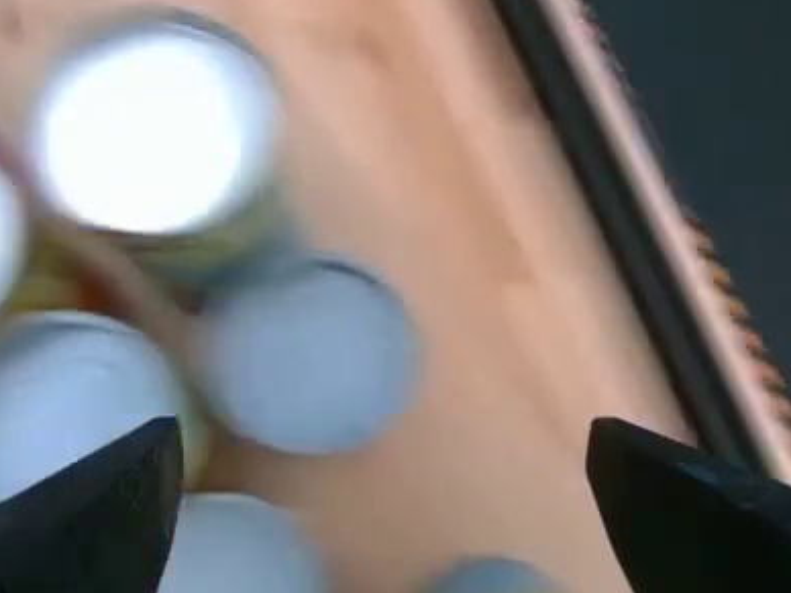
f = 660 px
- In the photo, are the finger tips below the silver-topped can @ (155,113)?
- yes
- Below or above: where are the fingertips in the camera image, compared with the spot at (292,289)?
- below
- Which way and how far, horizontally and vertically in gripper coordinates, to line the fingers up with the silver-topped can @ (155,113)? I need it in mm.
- left 61 mm and up 47 mm
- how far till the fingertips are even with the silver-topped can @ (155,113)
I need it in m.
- 0.099 m
